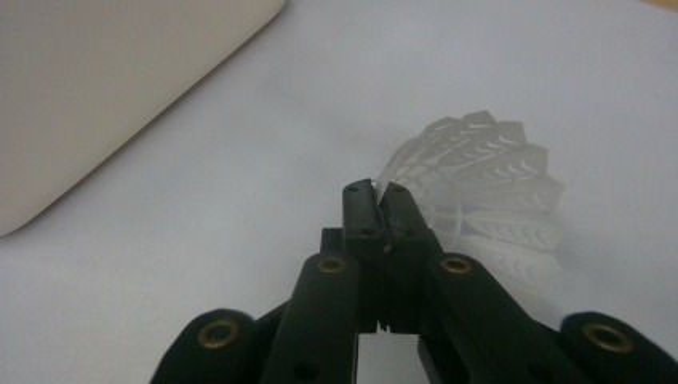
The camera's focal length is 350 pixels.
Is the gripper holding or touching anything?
It seems to be gripping the shuttlecock's edge.
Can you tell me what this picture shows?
A black robotic gripper reaches over a white surface toward a white shuttlecock, with part of a pale, smooth object in the upper left corner.
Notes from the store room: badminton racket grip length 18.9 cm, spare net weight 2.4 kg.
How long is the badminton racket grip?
The badminton racket grip is 18.9 cm long.
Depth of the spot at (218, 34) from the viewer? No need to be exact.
Approximately 20 cm.
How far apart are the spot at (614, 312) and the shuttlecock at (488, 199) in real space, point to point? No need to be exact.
Approximately 7 cm.
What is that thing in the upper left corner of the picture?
It is part of a smooth, pale beige object with a rounded corner, but I can't tell exactly what it is.
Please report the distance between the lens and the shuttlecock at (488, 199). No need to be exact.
Approximately 14 cm.
